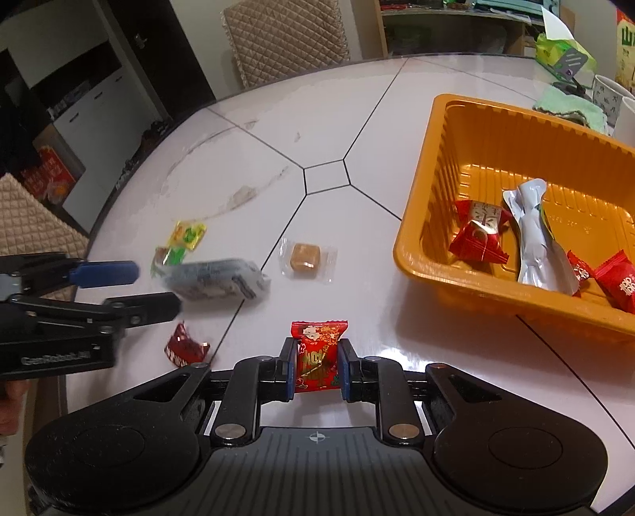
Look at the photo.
> The table at (423, 334) further away than the spot at (183, 125)? Reply YES or NO.
NO.
> Is an orange tray visible? Reply YES or NO.
YES.
> the silver packet at (531, 230) further than 10 inches from cam
Reply YES or NO.
NO.
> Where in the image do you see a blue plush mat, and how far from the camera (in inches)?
No blue plush mat in this image.
> Which sits closer to the camera, the spot at (118, 273) or the spot at (269, 74), in this frame?
The spot at (118, 273).
> Find a red candy and give the pixel.
(318, 357)
